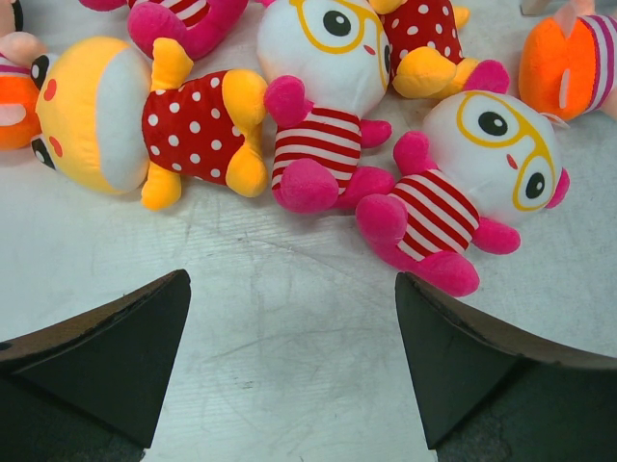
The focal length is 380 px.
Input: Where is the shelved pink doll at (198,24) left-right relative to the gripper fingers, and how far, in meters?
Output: 0.090 to the left
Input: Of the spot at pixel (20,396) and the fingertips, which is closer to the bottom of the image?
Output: the spot at pixel (20,396)
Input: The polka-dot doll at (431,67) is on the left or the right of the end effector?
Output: right
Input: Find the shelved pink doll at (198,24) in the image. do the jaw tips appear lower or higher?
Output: lower
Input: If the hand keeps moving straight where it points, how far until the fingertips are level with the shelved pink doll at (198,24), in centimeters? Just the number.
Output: 25.6
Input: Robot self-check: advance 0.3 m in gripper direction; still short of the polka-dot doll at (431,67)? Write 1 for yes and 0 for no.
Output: 0
